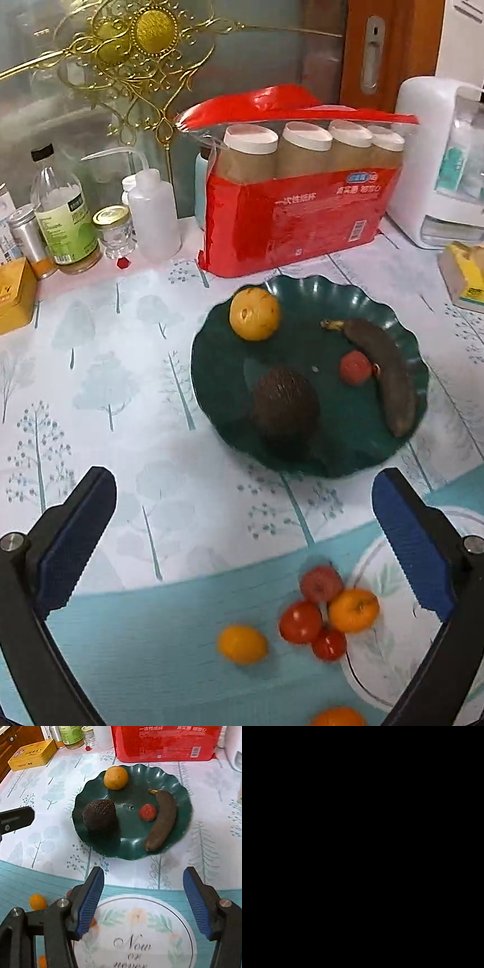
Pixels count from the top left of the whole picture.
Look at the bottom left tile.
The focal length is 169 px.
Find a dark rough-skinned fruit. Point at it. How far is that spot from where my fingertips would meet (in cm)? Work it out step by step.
Where the fingertips would meet: at (144, 872), depth ≈ 12.9 cm
Dark rough-skinned fruit: at (99, 815), depth ≈ 28.1 cm
Ahead = object depth - fingertip depth = 28.1 - 12.9 = 15.2 cm
Right of the fingertips ≈ -7.5 cm
Down from the fingertips ≈ -5.4 cm
Straight-line distance = sqrt(ahead^2 + right^2 + down^2) = sqrt(15.2^2 + (-7.5)^2 + (-5.4)^2) = 17.8 cm
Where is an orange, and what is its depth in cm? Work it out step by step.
Pixel: (115, 777)
Opposite edges: (103, 778), (129, 778)
Size in pixels = 129 - 103 = 26 px
True size ≈ 5.5 cm
Depth = focal length * true size / size in pixels = 169 * 5.5 / 26 = 35.8 cm
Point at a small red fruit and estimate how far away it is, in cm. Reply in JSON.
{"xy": [148, 812], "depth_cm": 31.0}
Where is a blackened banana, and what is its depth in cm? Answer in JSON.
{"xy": [163, 818], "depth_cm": 29.4}
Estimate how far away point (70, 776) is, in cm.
42.0
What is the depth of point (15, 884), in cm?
25.9
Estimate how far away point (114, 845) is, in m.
0.295
